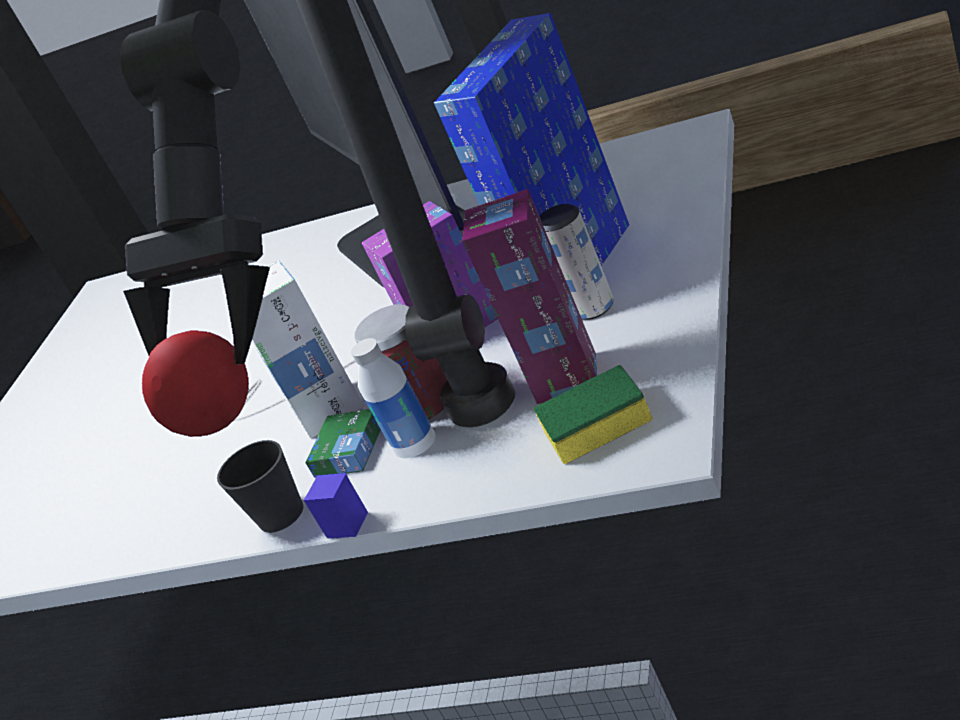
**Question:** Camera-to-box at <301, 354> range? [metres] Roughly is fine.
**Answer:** 1.5 meters

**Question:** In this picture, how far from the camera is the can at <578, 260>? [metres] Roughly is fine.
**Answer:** 1.5 meters

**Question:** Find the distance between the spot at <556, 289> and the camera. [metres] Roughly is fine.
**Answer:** 1.4 meters

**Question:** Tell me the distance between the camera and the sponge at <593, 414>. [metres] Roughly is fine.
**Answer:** 1.3 meters

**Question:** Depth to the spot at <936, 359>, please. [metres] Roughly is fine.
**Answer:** 2.2 meters

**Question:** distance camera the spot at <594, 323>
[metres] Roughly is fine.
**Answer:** 1.5 meters

